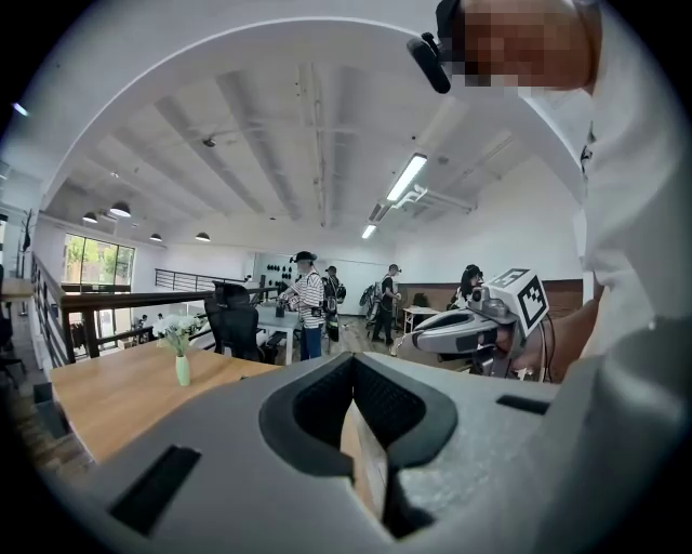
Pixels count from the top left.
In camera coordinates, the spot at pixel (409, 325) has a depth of 368 centimetres.
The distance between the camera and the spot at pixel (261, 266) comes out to 518 centimetres.
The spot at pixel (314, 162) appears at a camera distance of 275 centimetres.
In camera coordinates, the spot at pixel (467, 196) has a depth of 274 centimetres.
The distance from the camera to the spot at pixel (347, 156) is 261 centimetres.
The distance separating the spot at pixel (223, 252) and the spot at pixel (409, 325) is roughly 624 centimetres.
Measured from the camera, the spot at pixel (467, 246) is 274 centimetres away.
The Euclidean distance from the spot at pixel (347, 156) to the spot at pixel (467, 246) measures 284 centimetres.
